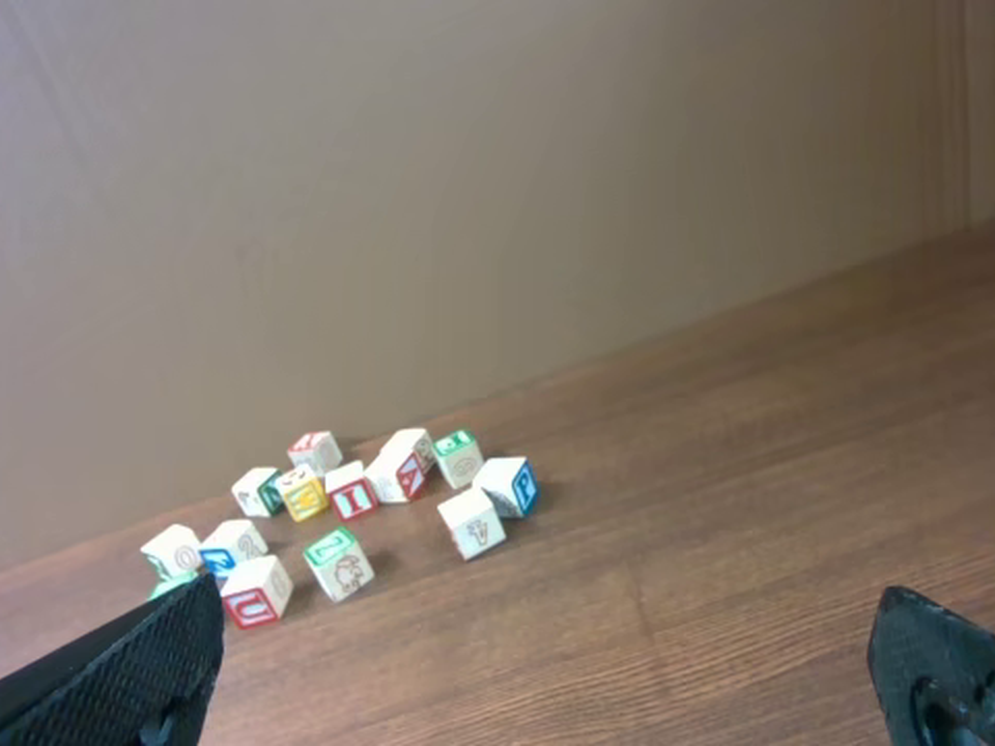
Prompt: Which lateral direction should the end effector move to get clear of the green-and-white cube at [459, 456]?
Response: Right.

Prompt: Based on the image, should the gripper go right or left to line up with the baseball cube at [334, 556]?
Response: Left.

